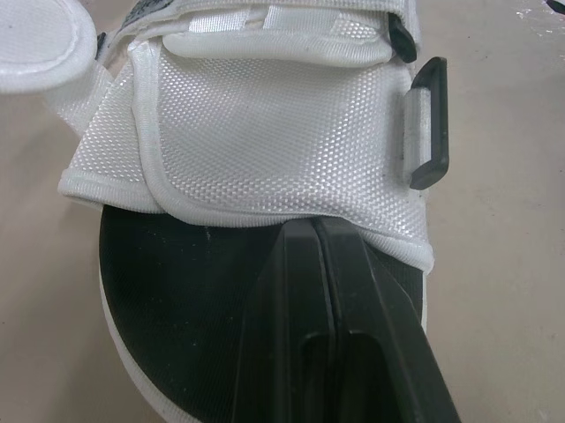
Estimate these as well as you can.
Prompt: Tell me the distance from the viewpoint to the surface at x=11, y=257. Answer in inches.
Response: Estimated at 4.8 inches.

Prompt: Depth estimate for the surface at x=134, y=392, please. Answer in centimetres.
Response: The surface at x=134, y=392 sits about 9.0 centimetres away.

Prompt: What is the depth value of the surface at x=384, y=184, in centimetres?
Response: 9.5 centimetres or so.

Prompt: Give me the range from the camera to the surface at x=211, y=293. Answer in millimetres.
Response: Roughly 94 millimetres.

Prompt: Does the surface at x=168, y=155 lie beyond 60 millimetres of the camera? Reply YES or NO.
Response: YES

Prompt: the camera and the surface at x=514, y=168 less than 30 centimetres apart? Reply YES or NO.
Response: YES

